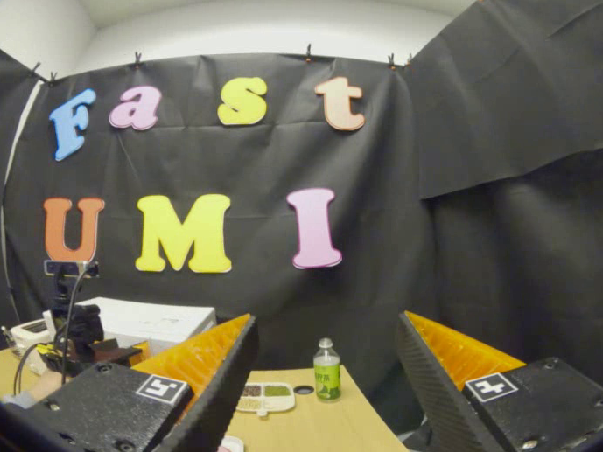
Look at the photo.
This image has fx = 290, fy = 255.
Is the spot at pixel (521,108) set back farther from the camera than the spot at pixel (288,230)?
no

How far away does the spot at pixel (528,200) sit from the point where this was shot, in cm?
It's roughly 53.4 centimetres from the lens.

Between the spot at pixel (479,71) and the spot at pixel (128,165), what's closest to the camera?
Pretty sure it's the spot at pixel (479,71).

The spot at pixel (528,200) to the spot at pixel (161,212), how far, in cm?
Looks like 113.9 centimetres.

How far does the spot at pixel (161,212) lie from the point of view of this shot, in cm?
92.2 centimetres, roughly.

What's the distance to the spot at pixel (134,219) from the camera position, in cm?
The spot at pixel (134,219) sits about 91.2 centimetres away.

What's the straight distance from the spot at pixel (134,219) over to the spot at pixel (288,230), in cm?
Approximately 57.9 centimetres.

